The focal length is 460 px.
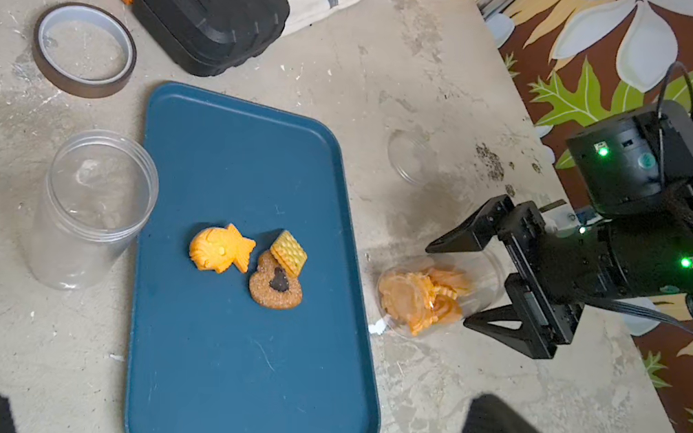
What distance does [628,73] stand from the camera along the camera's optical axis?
2.668 feet

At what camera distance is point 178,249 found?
37.4 cm

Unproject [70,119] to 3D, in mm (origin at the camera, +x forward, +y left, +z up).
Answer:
(350, 236, 77)

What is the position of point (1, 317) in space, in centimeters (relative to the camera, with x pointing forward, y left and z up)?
(27.9, 23.4, -6.7)

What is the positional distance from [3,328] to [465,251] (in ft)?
1.251

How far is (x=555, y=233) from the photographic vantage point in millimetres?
453

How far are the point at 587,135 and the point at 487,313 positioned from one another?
204 millimetres

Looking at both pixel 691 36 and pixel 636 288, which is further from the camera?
pixel 691 36

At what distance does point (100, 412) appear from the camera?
30.3 centimetres

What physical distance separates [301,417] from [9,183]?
0.954 feet

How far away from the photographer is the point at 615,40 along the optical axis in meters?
0.825

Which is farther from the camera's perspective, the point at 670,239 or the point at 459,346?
the point at 459,346

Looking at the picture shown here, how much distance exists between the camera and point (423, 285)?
47.9 cm

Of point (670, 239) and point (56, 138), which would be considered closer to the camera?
point (56, 138)

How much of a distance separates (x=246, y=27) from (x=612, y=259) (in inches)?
13.76

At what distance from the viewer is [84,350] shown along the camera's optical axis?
1.008ft

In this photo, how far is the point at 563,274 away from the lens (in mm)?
432
